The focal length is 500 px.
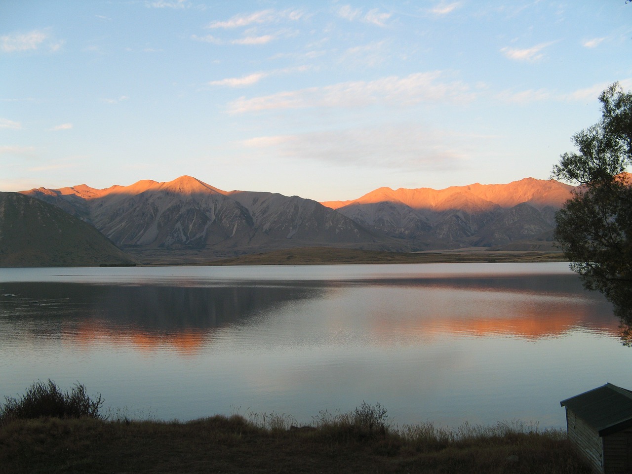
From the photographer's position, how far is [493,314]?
208ft

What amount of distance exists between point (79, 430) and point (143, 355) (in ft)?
72.6

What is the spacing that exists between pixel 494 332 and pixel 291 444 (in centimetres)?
3705

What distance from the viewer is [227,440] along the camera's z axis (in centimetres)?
1850

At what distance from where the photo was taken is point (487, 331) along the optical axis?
5041 centimetres

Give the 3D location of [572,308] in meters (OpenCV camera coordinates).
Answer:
(35.39, 9.84, 68.94)

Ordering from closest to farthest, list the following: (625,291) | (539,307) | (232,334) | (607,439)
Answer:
(607,439) < (625,291) < (232,334) < (539,307)

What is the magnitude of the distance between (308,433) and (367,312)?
47.4m

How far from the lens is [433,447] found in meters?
18.3

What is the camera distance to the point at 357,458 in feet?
56.2

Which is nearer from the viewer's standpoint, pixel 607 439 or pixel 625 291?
pixel 607 439

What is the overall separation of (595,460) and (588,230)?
520 inches

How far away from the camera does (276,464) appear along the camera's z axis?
635 inches

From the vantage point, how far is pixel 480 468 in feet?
52.1

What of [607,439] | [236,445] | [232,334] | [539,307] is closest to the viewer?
[607,439]

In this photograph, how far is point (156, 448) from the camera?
687 inches

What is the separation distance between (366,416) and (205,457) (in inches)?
267

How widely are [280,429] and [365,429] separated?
3.50 meters

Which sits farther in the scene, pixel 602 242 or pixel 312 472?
pixel 602 242

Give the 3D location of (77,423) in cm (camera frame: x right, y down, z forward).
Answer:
(-915, 715, 1916)

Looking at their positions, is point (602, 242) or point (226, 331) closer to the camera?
point (602, 242)

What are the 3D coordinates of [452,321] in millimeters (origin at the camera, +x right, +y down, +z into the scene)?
(15536, 9671, 57062)

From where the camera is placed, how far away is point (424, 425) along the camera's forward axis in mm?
22203
